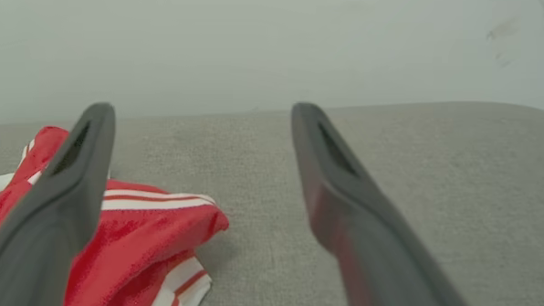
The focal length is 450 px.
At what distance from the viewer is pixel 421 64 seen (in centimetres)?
68.2

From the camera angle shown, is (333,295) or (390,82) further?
(390,82)

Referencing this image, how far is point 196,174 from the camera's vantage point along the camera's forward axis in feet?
1.24

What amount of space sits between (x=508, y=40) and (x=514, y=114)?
22.5 centimetres

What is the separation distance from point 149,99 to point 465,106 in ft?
1.42

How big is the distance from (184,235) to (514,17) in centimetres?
61.1

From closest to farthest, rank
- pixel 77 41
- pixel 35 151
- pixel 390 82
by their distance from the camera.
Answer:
1. pixel 35 151
2. pixel 77 41
3. pixel 390 82

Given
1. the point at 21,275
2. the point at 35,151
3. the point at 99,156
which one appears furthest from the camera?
the point at 35,151

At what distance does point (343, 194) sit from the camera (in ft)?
0.27

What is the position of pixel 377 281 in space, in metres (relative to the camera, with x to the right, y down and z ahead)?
(0.015, 0.019, 0.072)

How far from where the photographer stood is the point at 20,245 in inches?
2.71

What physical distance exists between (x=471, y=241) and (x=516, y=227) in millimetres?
39

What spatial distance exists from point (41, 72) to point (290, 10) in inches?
15.58

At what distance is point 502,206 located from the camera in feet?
1.17

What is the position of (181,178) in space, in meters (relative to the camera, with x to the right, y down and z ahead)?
(-0.076, 0.021, 0.370)

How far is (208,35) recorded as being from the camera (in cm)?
63.4

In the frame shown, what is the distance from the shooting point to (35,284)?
0.220ft

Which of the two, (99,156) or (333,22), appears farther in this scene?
(333,22)

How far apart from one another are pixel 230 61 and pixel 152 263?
47.4cm

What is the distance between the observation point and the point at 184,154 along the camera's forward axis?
407 mm

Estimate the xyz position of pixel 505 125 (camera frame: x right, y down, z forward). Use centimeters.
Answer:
(22.6, -2.9, 47.4)

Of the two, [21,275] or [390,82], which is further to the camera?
[390,82]

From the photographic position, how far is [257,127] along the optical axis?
460 millimetres
